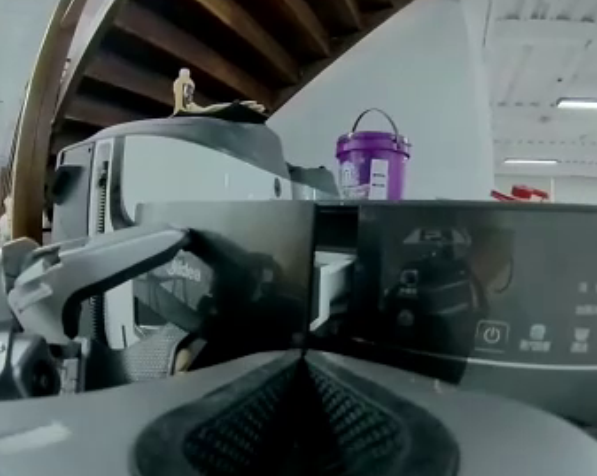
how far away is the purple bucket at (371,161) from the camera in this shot The camera is 51.4 centimetres from the purple bucket at (371,161).
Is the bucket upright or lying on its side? Upright.
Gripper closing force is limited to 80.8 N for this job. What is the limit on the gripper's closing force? 80.8 N
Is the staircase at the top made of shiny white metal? No, it looks like brown wood.
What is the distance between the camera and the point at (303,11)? I'd estimate 121.2 centimetres.
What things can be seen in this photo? A wooden staircase, a bucket with a handle, a white and grey machine, dark glossy panels with a power symbol, ceiling lights and parts of a gripper.
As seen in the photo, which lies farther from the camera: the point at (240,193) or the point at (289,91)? The point at (289,91) is farther.
